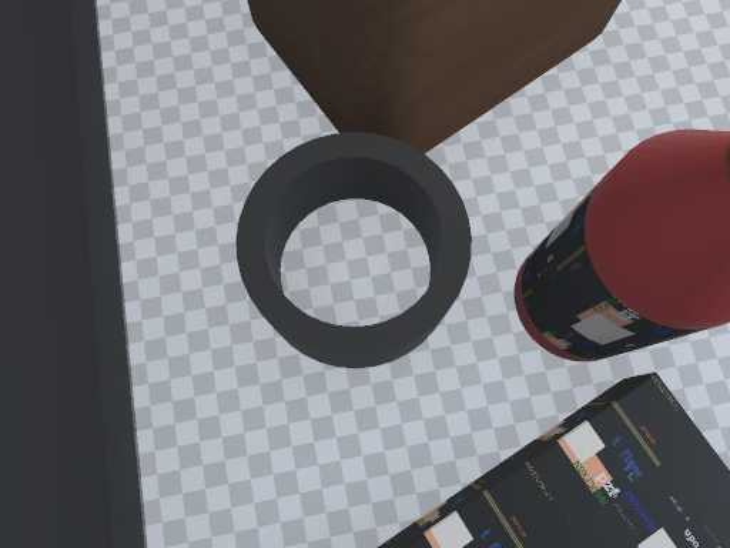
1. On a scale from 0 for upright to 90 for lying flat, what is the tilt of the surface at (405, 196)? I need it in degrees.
0
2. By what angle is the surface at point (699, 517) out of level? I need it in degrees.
0
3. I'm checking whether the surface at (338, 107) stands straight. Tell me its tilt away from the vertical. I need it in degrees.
0
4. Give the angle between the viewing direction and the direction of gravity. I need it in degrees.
15
